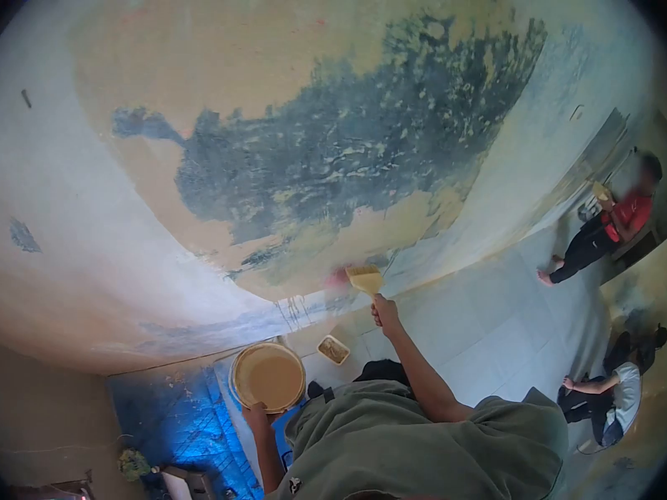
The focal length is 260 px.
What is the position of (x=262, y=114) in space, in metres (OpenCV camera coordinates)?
(-0.094, -0.184, 0.302)

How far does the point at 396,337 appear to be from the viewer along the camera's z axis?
541 millimetres

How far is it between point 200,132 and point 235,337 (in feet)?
3.592

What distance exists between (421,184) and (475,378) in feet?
4.675

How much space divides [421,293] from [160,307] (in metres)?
1.512

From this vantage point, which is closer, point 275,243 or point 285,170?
point 285,170

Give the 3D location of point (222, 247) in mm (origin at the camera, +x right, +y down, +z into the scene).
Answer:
(-243, -6, 529)

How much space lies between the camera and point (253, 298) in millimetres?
821

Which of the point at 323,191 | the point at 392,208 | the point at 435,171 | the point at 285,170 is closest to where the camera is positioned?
the point at 285,170

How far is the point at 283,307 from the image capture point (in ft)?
3.316

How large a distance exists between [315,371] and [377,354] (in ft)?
1.178

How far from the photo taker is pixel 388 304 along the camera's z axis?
0.599m

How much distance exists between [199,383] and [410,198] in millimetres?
1490

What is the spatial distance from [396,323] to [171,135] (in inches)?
22.56

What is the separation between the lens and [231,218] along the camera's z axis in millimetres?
461

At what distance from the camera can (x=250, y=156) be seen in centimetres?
35.9

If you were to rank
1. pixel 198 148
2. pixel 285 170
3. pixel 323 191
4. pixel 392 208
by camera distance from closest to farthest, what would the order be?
1. pixel 198 148
2. pixel 285 170
3. pixel 323 191
4. pixel 392 208

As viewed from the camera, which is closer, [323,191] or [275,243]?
[323,191]

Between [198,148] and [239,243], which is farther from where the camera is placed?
[239,243]

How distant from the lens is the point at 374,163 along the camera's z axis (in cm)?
47.5

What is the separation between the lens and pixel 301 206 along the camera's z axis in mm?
512

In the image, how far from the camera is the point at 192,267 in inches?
21.57

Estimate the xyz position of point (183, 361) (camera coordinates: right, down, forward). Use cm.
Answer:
(-92.6, 68.8, 127.7)
